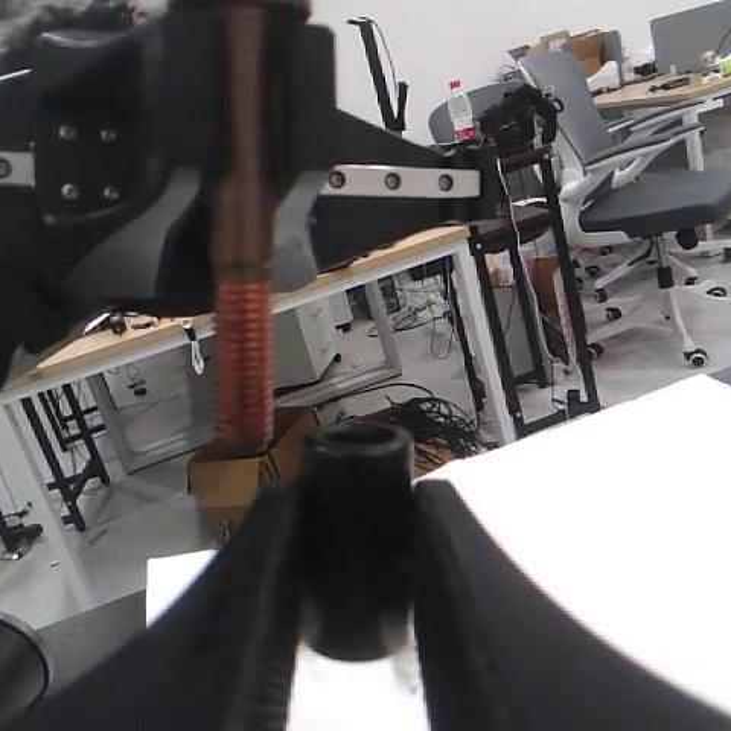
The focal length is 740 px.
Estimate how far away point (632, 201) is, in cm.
255.3
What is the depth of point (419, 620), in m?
0.107
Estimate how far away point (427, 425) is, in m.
2.101
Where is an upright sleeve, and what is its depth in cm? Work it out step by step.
Position in the image: (354, 524)
Opposite edges: (354, 422), (354, 661)
Size in pixels = 661 - 422 = 239 px
Actual size ≈ 3.5 cm
Distance from the camera = focal length * actual size / size in pixels = 740 * 3.5 / 239 = 10.8 cm
